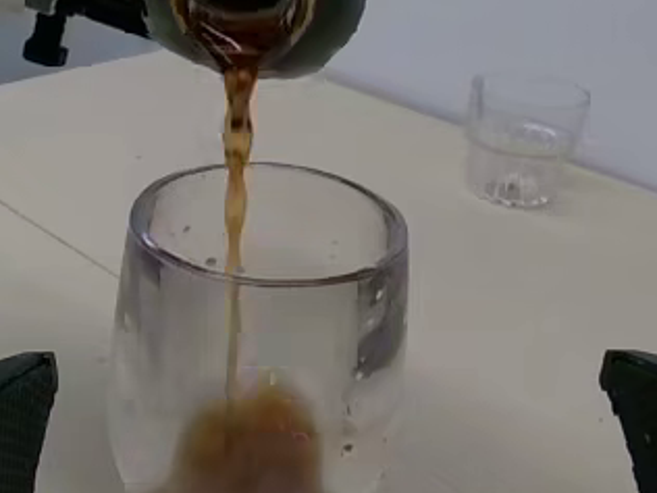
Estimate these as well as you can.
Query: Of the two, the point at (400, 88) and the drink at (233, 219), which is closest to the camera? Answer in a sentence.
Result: The point at (400, 88) and the drink at (233, 219) differ in depth, and the closer of them is the drink at (233, 219).
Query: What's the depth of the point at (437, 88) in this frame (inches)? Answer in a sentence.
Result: Along the camera's viewing axis, the point at (437, 88) is 29.2 in out.
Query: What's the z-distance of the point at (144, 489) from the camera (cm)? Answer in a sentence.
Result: The camera is separated from the point at (144, 489) by 18.3 cm.
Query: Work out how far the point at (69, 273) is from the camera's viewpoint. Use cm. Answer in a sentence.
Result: Seen from the camera, the point at (69, 273) lies at a depth of 47.7 cm.
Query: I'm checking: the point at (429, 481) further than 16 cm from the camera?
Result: Yes.
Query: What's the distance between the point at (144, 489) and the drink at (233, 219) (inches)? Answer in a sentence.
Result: Going straight from the point at (144, 489) to the drink at (233, 219) covers 2.6 in.
